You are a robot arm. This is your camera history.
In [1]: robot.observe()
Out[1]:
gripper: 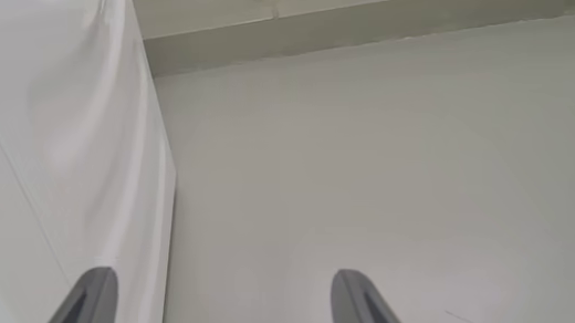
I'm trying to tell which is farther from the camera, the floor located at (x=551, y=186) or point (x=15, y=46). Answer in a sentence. The farther one is the floor located at (x=551, y=186).
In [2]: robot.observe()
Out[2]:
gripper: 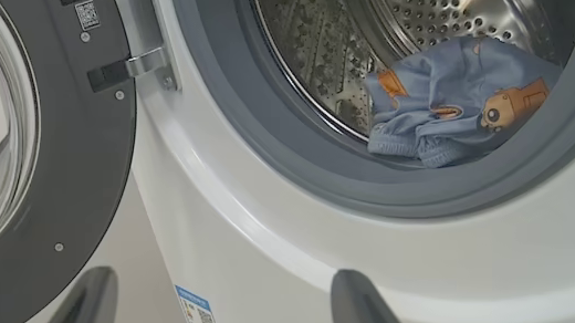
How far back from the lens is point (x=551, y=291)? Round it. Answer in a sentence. Its depth is about 0.36 m.
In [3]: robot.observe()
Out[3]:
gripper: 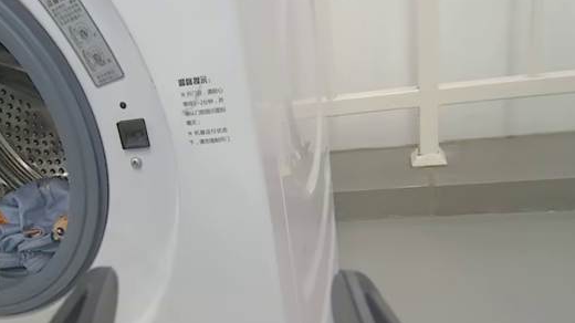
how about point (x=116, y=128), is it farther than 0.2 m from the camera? yes
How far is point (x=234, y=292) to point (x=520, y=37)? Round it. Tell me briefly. ~1.06 m
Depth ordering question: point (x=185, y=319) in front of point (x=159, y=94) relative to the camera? no
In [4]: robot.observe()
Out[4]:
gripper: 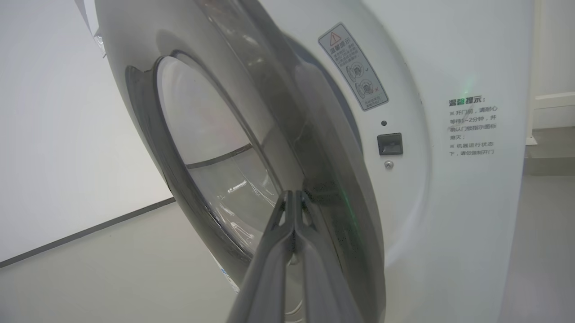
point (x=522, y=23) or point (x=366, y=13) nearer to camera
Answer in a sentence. Point (x=522, y=23) is closer.
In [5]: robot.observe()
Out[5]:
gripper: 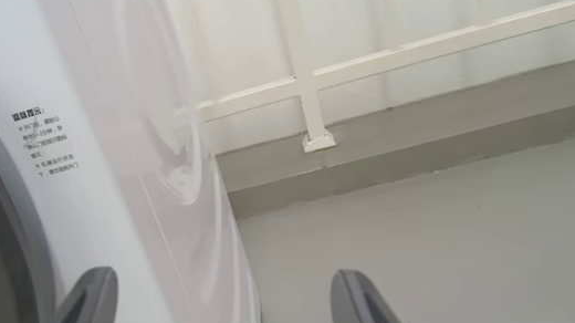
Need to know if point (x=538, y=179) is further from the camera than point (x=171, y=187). yes
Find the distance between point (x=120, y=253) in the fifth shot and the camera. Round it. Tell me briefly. Depth: 0.38 m.
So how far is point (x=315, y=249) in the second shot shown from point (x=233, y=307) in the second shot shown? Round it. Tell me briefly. Roughly 0.16 m.
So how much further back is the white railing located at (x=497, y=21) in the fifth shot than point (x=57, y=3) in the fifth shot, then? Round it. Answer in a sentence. That's about 0.96 m.
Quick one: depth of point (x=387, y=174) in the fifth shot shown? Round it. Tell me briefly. About 1.25 m.
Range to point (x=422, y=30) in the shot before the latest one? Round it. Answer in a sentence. I'd estimate 0.15 m.
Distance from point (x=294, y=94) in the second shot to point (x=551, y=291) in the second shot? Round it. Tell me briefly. About 0.27 m apart.
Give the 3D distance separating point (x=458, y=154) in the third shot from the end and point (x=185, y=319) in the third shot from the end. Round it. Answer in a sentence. I get 1.05 m.
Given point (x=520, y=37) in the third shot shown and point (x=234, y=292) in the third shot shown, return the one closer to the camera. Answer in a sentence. Point (x=234, y=292) in the third shot shown is closer.
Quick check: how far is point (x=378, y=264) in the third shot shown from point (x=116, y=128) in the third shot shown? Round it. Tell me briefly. Close to 0.77 m.
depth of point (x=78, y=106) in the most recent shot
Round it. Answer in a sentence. I'd estimate 0.34 m.
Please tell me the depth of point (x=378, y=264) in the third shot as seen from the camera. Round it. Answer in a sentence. It's roughly 1.07 m from the lens.
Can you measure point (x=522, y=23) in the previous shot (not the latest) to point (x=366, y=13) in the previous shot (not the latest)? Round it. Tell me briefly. Roughly 0.10 m in a straight line.
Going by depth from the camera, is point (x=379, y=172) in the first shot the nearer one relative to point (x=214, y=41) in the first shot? yes
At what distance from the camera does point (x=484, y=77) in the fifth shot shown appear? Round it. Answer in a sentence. The camera is 1.45 m from point (x=484, y=77) in the fifth shot shown.
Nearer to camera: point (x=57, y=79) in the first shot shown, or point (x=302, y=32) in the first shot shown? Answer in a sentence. It's point (x=57, y=79) in the first shot shown.
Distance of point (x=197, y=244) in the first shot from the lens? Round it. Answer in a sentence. I'd say 0.64 m.
